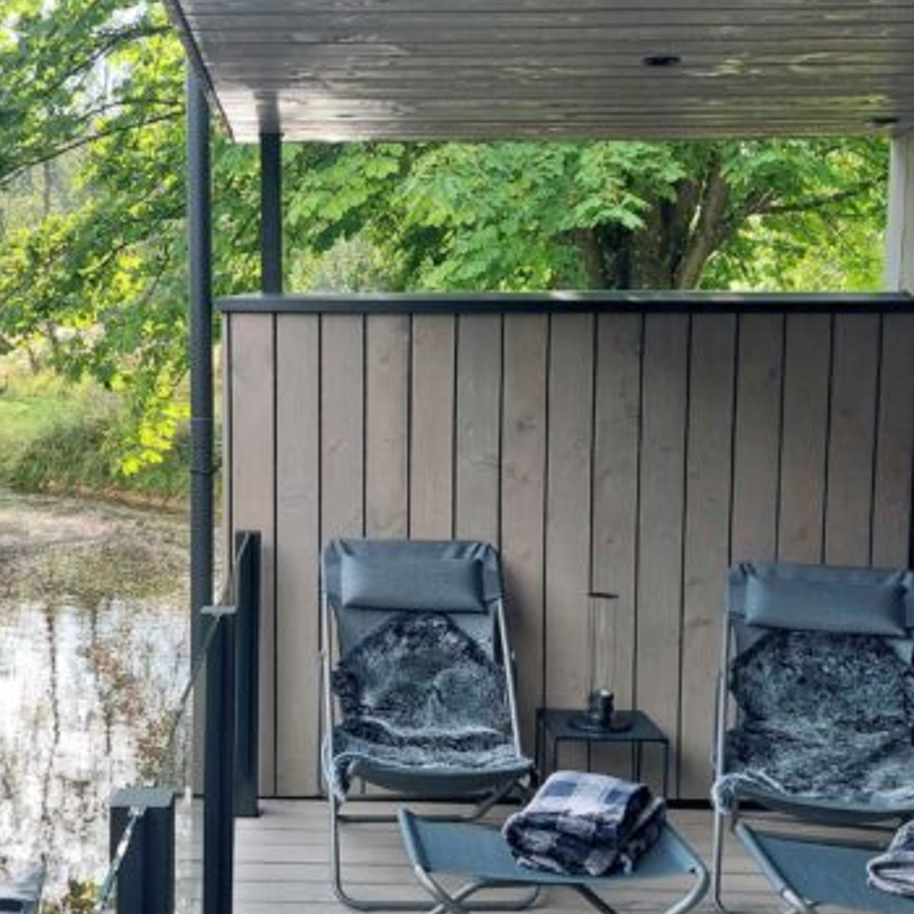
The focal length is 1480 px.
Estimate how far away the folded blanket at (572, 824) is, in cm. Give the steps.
Edges: (503, 824), (663, 824)
True size ≈ 33.1 cm
Apparent size = 663 - 503 = 160 px
Distance = focal length · true size / apparent size = 1480 · 33.1 / 160 = 306.2 cm
